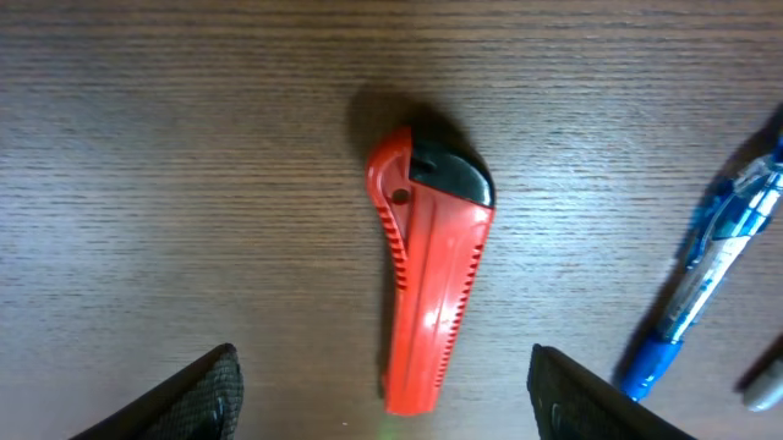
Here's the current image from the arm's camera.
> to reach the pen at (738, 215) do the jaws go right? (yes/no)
Yes.
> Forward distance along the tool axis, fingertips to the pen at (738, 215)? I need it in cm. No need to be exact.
4
